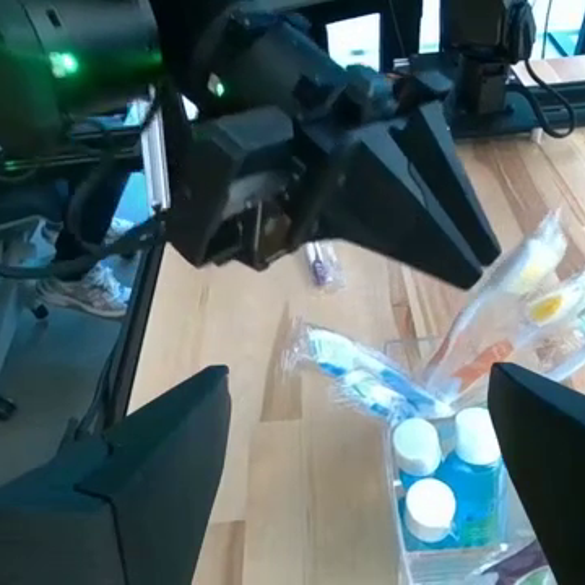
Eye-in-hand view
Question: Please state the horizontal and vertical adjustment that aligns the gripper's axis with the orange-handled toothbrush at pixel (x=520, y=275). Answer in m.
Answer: Move the gripper 0.08 m right and 0.02 m down.

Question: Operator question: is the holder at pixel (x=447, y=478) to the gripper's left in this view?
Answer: no

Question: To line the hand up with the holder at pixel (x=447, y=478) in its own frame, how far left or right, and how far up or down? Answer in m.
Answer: The in-plane displacement from the gripper axis to the holder at pixel (x=447, y=478) amounts to 0.05 m right and 0.12 m down.

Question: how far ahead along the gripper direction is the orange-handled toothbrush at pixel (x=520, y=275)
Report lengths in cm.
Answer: About 14 cm along the axis.

